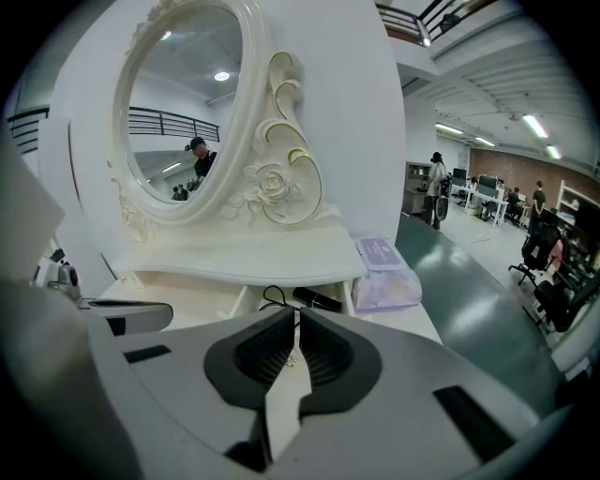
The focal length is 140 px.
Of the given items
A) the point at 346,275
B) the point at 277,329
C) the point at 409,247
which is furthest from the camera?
the point at 409,247

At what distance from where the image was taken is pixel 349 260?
0.181 meters

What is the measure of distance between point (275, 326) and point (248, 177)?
24.3cm

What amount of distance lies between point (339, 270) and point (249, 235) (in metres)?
0.200

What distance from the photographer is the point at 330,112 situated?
0.653ft

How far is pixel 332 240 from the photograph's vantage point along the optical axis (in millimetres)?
230

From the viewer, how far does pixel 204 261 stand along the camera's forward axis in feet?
0.722

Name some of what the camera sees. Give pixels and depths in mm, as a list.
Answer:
- black tube (315, 299): 194 mm

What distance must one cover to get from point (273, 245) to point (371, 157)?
25.0 cm

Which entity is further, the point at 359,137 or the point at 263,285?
the point at 359,137

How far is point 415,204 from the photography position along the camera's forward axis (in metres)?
2.481

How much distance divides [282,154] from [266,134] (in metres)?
0.041

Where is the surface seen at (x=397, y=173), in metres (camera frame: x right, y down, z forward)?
(0.208, -0.135, 0.245)

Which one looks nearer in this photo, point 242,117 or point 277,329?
point 277,329

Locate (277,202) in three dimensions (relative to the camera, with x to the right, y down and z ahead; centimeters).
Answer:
(-3.6, -6.4, 24.2)

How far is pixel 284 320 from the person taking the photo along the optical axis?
3.46 inches

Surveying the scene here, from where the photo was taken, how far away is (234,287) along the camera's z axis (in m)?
0.286

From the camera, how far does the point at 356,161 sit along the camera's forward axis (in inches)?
9.40
